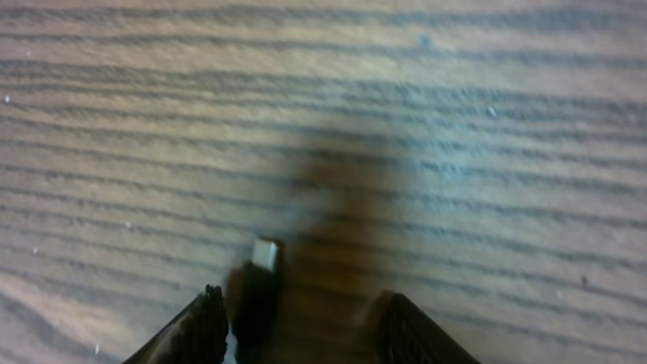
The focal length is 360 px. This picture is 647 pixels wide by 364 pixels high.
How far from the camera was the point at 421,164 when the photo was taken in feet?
0.335

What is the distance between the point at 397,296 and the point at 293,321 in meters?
0.031

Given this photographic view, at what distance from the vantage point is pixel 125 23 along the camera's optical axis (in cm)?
11.2

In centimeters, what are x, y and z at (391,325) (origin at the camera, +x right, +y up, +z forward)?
(1.7, -3.7, 9.3)

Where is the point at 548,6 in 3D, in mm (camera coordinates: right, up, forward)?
(63, 49, 102)

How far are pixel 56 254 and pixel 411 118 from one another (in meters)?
0.117

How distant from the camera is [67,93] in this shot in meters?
0.112

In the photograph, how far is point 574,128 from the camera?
0.099 metres

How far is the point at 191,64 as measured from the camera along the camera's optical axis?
0.358 ft

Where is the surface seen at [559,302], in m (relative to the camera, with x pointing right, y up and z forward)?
(0.063, -0.032, 0.098)

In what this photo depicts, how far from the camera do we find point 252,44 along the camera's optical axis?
4.25 inches

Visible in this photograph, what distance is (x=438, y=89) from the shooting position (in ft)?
0.337

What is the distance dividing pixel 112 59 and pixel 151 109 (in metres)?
0.022

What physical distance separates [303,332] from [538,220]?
72mm

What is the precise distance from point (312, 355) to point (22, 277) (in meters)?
0.095

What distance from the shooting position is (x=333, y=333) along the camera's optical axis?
0.335 feet

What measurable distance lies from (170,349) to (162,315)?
49 millimetres

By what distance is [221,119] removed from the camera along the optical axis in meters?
0.108
